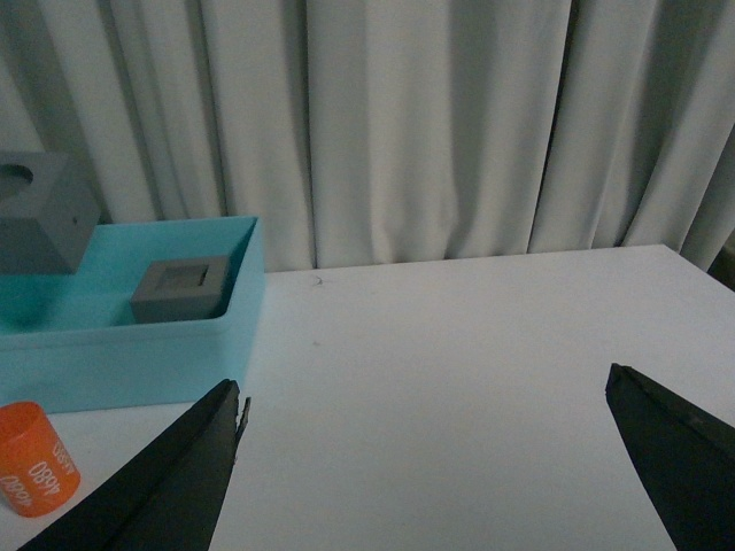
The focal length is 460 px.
How far is the held cube @ (40,212) from me, looking through this camera? No need to be exact.
Answer: Maybe 34 centimetres.
How do the orange cylinder @ (33,471) and the square-recess cube @ (182,288) compare, which is closer to the camera?
Answer: The orange cylinder is closer to the camera.
What's the as-the-crow-flies distance from the square-recess cube @ (182,288) to the orange cylinder @ (33,471)? No need to be exact.
Answer: ~21 centimetres
distance camera the spot at (711,395)
No need to be exact.
Answer: Around 46 centimetres.
If I'm looking through this camera, how far away is the spot at (155,449)? No need to be exact.
Answer: Estimated at 8 centimetres.
is the spot at (376,476) more distant from the lens than the spot at (427,177)
Return a boolean.
Answer: False
How much larger is the depth of the spot at (658,263) than that of the spot at (620,86)? No need to be exact.
Answer: The spot at (658,263) sits 12 centimetres further back.
Could you tell me how far apart the spot at (572,169) and the held cube @ (40,212) really are? No need to be exact.
Answer: It's about 61 centimetres.
